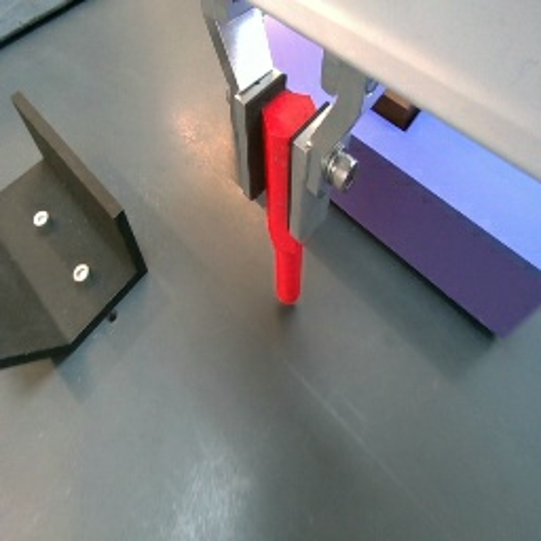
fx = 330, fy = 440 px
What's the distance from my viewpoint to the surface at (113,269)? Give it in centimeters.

21.5 centimeters

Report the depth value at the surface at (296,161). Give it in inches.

4.7 inches

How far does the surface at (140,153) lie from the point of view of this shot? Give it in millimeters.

266 millimeters

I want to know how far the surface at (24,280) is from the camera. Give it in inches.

8.2 inches

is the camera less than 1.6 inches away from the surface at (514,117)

no

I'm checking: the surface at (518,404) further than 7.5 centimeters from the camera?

yes

